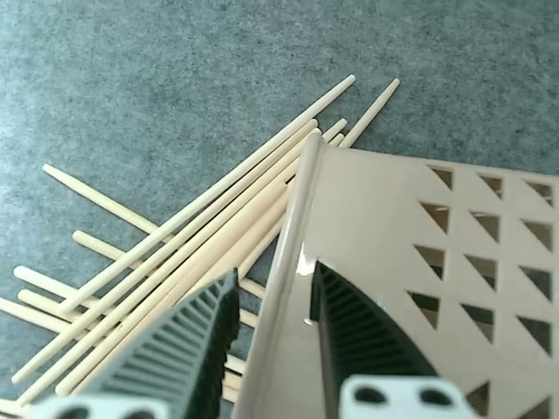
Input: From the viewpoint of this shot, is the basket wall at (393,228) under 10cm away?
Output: No.
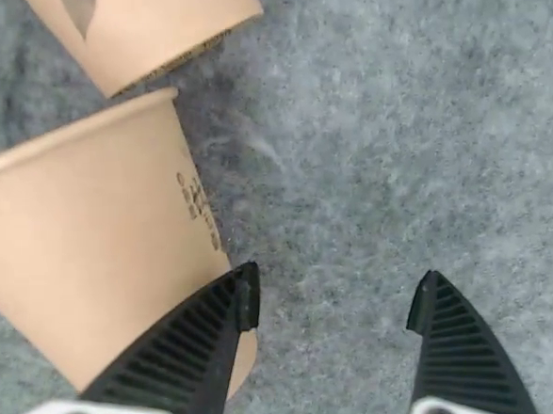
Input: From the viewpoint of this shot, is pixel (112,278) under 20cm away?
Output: Yes.
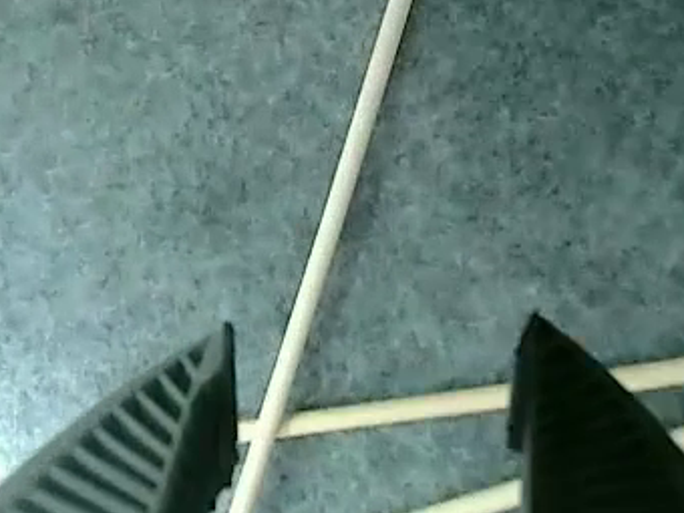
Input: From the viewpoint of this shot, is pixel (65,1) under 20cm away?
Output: No.
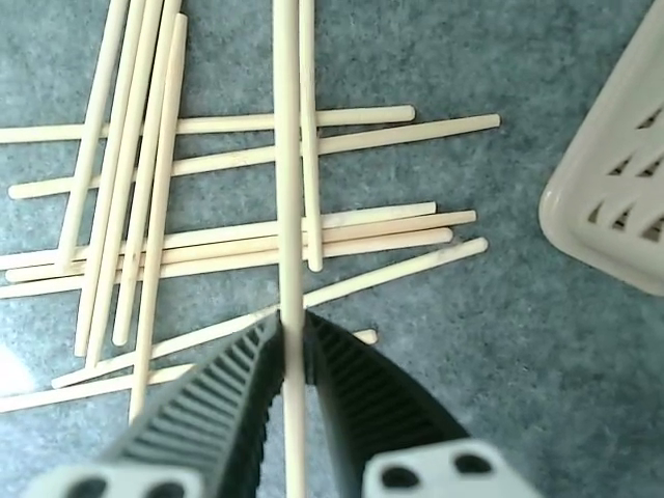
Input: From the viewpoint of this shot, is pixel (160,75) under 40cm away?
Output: Yes.
